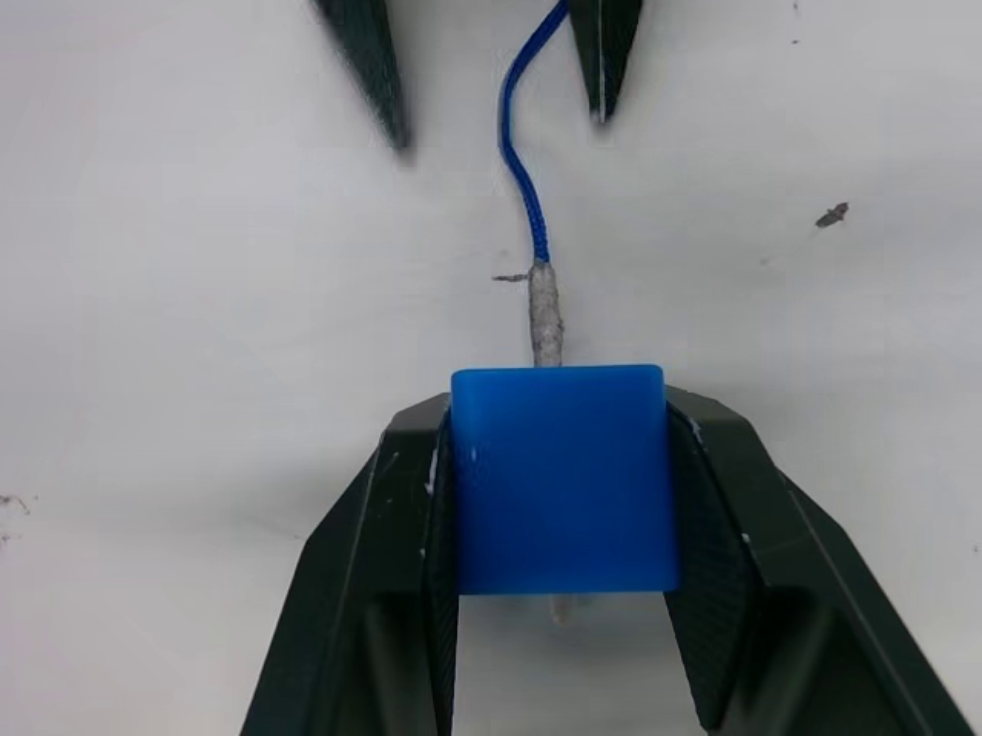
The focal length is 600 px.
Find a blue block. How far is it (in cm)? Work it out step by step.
Position in the image: (560, 448)
Opposite edges: (560, 369), (567, 592)
Apparent size = sqrt((567 - 560)^2 + (592 - 369)^2) = 223 px
Real size ≈ 2.9 cm
Distance from the camera = focal length * real size / apparent size = 600 * 2.9 / 223 = 7.8 cm
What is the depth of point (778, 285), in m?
0.107
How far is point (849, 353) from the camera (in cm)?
10.5
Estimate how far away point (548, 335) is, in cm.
10.3
